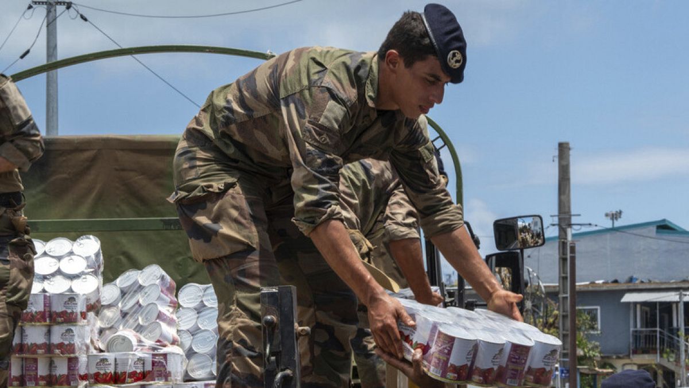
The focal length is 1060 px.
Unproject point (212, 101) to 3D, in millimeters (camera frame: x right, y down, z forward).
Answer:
(-513, -360, 4109)

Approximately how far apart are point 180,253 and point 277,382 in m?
4.83

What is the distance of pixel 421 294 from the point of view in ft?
16.4

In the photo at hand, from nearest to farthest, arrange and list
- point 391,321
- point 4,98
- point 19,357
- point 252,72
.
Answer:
point 391,321 < point 252,72 < point 4,98 < point 19,357

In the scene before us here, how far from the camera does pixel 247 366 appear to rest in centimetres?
364

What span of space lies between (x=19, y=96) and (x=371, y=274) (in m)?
2.20

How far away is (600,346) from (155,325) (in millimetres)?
49844

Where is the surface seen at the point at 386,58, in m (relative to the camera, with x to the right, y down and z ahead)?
(0.15, -0.48, 3.78)

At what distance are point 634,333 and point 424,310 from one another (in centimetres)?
5483

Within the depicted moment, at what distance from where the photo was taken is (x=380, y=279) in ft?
12.2

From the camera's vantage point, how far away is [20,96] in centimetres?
491

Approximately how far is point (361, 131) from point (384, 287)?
618 millimetres

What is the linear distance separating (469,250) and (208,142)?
1.19 m

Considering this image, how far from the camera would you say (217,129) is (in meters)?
4.02

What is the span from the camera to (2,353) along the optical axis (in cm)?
465

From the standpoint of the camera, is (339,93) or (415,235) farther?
(415,235)

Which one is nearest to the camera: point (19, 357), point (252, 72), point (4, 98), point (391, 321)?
point (391, 321)

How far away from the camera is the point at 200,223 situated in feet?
12.8

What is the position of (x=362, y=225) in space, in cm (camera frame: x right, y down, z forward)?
(10, 18, 602)

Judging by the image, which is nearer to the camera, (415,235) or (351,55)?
(351,55)

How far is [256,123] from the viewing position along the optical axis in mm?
3941

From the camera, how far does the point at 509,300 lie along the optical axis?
4172mm

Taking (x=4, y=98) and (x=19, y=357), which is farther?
(x=19, y=357)
